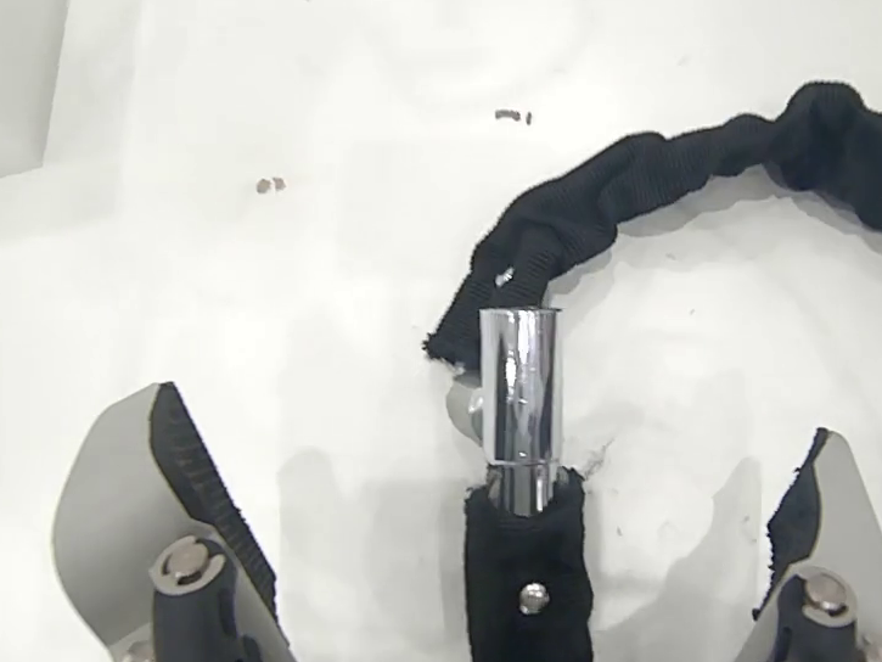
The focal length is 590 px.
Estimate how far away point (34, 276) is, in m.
0.187
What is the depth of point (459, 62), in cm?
18.9
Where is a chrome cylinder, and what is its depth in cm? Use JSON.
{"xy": [523, 381], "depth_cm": 11.5}
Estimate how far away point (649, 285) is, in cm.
16.7
